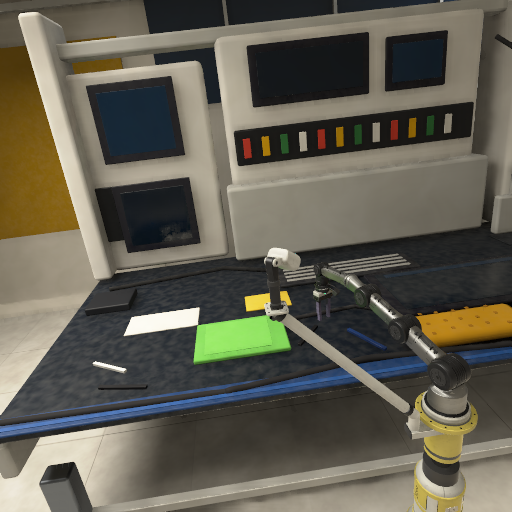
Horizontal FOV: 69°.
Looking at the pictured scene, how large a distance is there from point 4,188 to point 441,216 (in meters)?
4.000

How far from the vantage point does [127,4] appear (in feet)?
10.739

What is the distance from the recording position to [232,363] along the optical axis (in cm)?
167.1

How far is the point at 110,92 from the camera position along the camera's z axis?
2.393m

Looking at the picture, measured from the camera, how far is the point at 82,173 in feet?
8.060

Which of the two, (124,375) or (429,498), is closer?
(429,498)

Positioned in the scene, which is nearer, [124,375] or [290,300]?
[124,375]

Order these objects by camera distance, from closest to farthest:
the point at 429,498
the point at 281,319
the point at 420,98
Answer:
the point at 281,319, the point at 429,498, the point at 420,98

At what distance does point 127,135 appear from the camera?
2.491 m

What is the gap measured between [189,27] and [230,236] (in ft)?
6.619

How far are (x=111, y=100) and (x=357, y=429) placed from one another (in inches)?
100.93

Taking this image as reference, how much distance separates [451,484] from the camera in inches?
47.98

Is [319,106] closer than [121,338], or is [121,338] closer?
[121,338]

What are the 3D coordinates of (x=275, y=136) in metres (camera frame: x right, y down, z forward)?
(0.134, -0.821, 2.553)

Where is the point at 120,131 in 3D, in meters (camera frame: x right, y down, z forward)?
(-0.903, -0.830, 2.478)

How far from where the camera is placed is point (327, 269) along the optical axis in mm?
1567

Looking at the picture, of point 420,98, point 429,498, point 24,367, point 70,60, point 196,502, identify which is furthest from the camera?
point 24,367

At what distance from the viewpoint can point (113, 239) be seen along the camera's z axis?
273.9 cm

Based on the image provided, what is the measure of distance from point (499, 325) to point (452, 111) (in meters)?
1.688

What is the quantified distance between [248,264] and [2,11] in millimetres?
3030

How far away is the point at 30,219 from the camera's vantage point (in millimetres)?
3807

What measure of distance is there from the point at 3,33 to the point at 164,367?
11.245 feet

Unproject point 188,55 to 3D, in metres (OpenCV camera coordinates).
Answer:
(-0.624, -1.853, 3.435)
